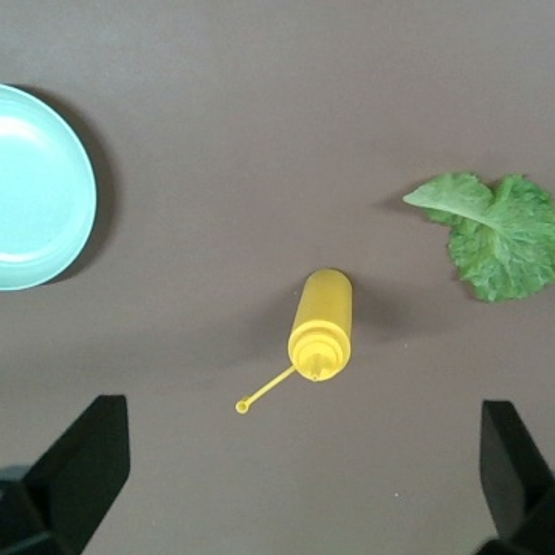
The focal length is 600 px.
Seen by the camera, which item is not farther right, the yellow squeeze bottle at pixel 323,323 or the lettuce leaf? the yellow squeeze bottle
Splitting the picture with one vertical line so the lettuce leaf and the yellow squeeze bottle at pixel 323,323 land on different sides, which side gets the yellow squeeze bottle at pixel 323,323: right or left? left
